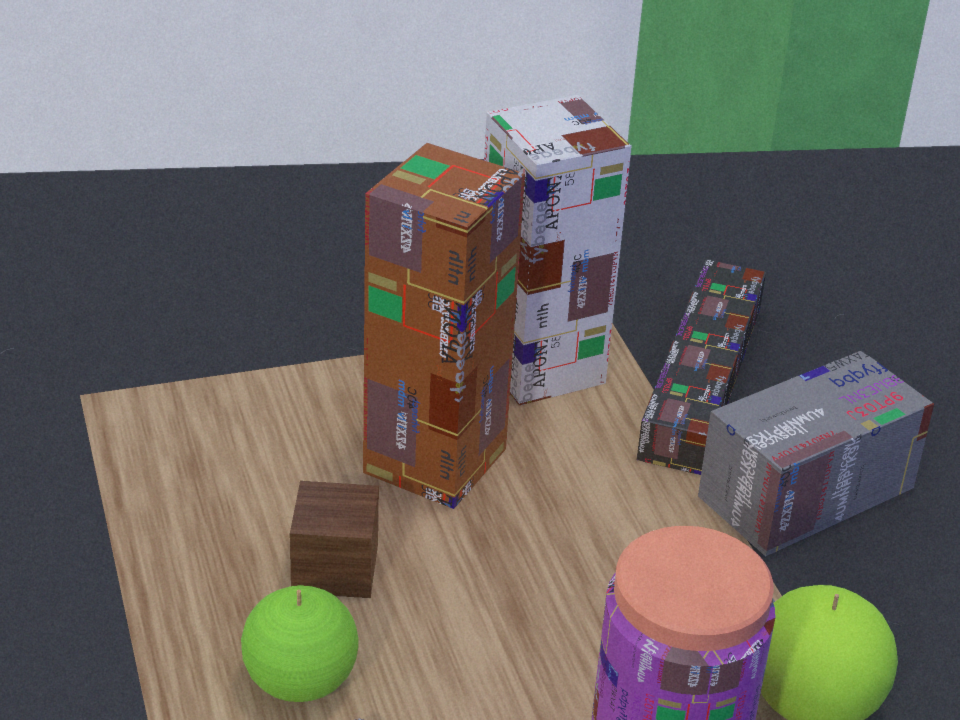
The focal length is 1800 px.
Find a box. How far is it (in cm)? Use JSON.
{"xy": [701, 366], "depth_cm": 124.8}
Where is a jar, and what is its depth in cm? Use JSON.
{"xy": [684, 629], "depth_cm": 87.8}
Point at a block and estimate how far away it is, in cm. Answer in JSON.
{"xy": [335, 537], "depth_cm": 107.1}
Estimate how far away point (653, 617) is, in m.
0.884
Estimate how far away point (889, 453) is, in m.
1.165
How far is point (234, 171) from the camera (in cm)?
150.1
